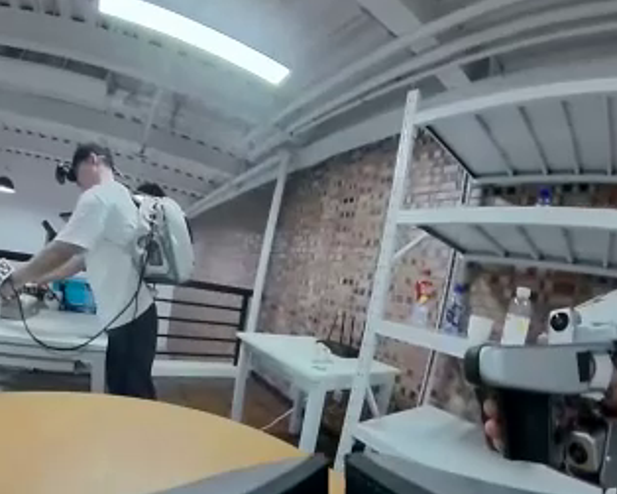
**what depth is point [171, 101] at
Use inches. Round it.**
133 in.

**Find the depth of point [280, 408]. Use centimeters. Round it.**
248 cm.

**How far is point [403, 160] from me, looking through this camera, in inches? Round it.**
45 in.

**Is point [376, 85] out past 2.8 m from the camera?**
No.

